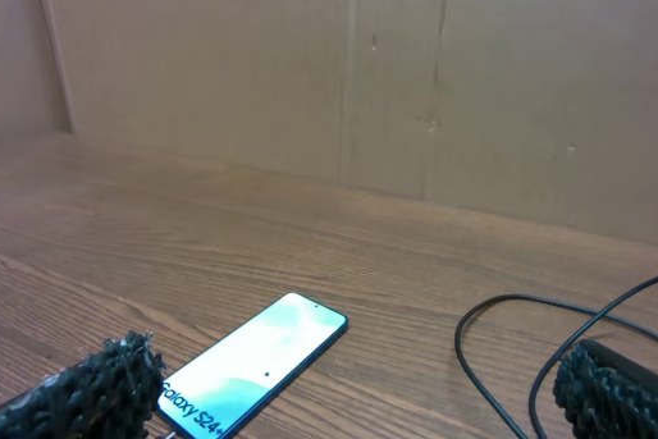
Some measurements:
In the left-right direction, the phone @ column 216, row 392 is displaced from the claw by 112 millimetres left.
In the pointing direction, the distance still to close between the jaws and the phone is 146 millimetres.
In the gripper frame, the vertical correction needed to align with the phone is 178 millimetres down.
